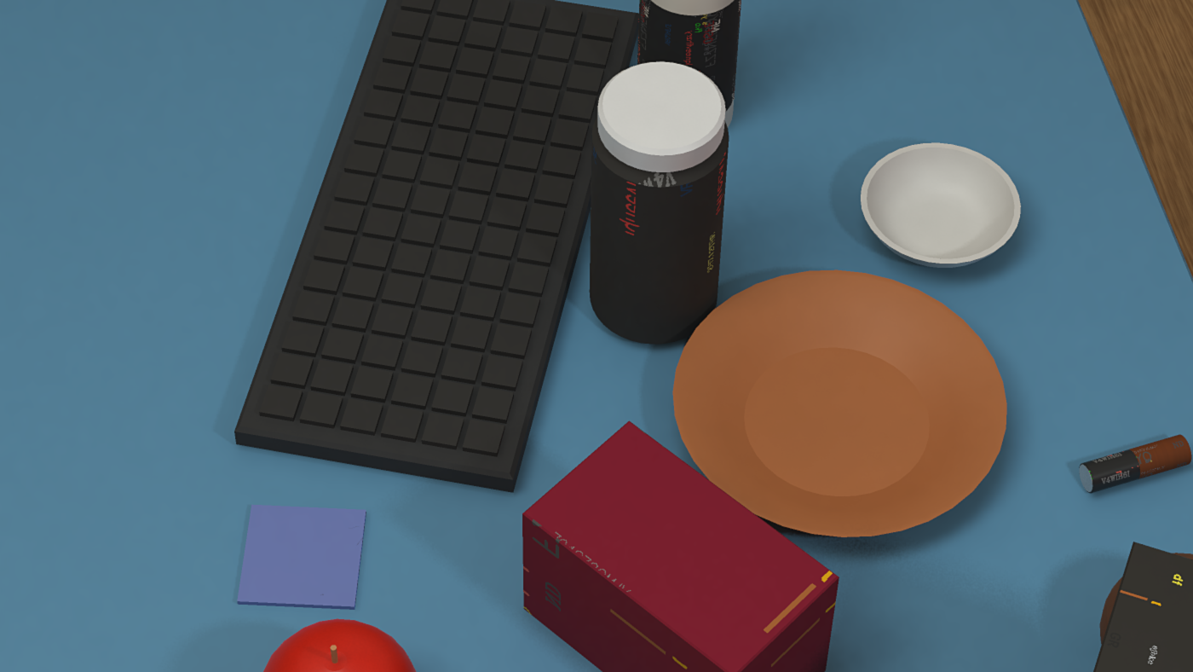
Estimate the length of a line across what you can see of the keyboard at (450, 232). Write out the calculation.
True span ≈ 13.2 cm
Opposite edges: (318, 196), (575, 266)
Span in pixels = √((575 - 318)² + (266 - 196)²) = 266 px
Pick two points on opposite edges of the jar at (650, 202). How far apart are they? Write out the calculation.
True span ≈ 6.0 cm
Opposite edges: (591, 198), (723, 207)
Span in pixels = √((723 - 591)² + (207 - 198)²) = 132 px
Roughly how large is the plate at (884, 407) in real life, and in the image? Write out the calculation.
True span ≈ 15.2 cm
Opposite edges: (674, 385), (1005, 421)
Span in pixels = √((1005 - 674)² + (421 - 385)²) = 333 px
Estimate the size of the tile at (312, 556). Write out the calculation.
True span ≈ 5.2 cm
Opposite edges: (244, 554), (360, 559)
Span in pixels = √((360 - 244)² + (559 - 554)²) = 116 px
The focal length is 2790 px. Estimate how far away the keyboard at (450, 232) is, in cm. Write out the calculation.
Distance from the camera = focal length × true span / span in pixels = 2790 × 13.2 / 266 = 138.5 cm
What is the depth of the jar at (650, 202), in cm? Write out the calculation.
Distance from the camera = focal length × true span / span in pixels = 2790 × 6.0 / 132 = 126.8 cm
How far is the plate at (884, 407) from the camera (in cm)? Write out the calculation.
Distance from the camera = focal length × true span / span in pixels = 2790 × 15.2 / 333 = 127.4 cm
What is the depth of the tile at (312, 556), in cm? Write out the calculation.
Distance from the camera = focal length × true span / span in pixels = 2790 × 5.2 / 116 = 125.1 cm
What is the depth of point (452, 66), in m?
1.409
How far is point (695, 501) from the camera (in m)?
1.171
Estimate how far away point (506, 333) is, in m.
1.299
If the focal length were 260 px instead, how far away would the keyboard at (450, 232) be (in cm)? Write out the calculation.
Distance from the camera = focal length × true span / span in pixels = 260 × 13.2 / 266 = 12.9 cm
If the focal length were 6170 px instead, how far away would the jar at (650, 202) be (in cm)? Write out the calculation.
Distance from the camera = focal length × true span / span in pixels = 6170 × 6.0 / 132 = 280.5 cm
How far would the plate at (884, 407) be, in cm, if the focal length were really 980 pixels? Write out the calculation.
Distance from the camera = focal length × true span / span in pixels = 980 × 15.2 / 333 = 44.7 cm
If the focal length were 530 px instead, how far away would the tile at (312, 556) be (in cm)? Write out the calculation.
Distance from the camera = focal length × true span / span in pixels = 530 × 5.2 / 116 = 23.8 cm
